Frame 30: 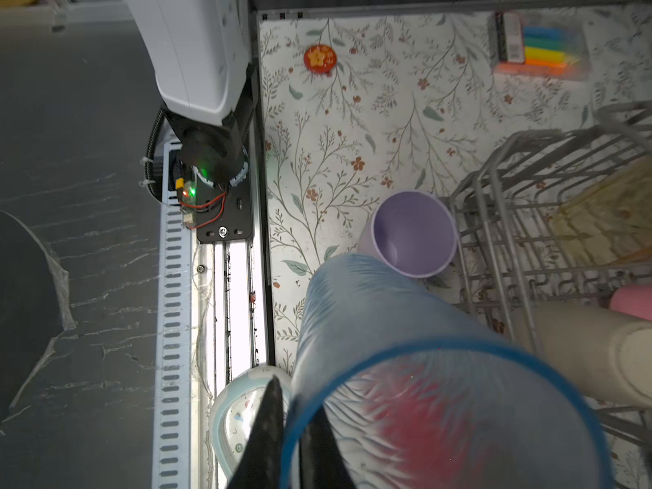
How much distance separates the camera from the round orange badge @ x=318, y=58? 40.8 cm
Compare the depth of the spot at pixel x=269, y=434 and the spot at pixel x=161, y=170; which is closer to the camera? The spot at pixel x=269, y=434
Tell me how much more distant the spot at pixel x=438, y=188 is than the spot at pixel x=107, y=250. 8.0 cm
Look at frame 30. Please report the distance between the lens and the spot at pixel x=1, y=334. 27.5 cm
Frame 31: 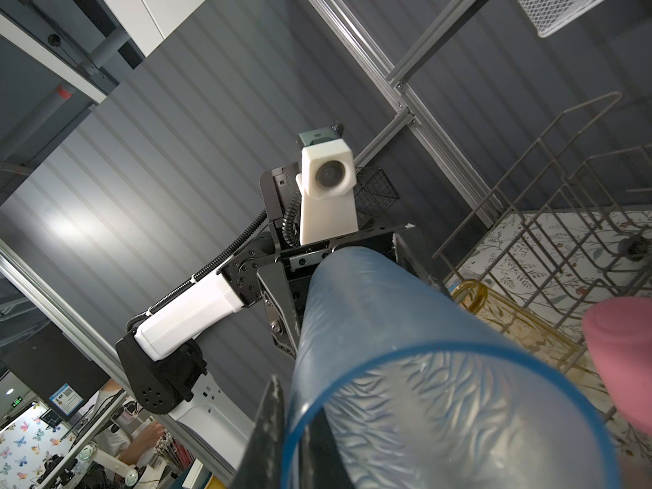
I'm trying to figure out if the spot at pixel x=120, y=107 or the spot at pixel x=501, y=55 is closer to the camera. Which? The spot at pixel x=501, y=55
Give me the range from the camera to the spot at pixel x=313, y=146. 18.5 cm
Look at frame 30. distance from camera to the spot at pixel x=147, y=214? 32.9 cm
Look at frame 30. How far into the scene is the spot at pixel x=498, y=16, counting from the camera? 45.1 cm
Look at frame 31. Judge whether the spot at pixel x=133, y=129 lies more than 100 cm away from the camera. No
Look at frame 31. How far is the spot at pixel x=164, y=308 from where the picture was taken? 36.1 cm
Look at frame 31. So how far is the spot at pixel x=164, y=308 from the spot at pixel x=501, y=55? 71.2 cm
